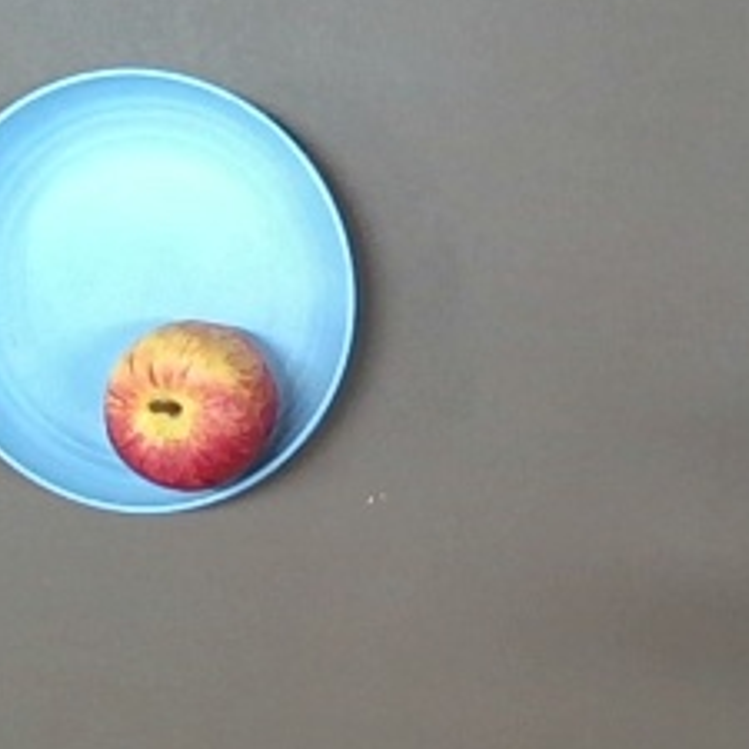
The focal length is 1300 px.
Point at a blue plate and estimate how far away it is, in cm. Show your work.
Position in the image: (131, 198)
Edges: (139, 71), (139, 510)
Apparent size = 510 - 71 = 439 px
Physical size ≈ 19.9 cm
Depth = focal length * physical size / apparent size = 1300 * 19.9 / 439 = 58.9 cm
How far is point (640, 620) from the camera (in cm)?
61.3
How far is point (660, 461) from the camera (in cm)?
60.1
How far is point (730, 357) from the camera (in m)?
0.591
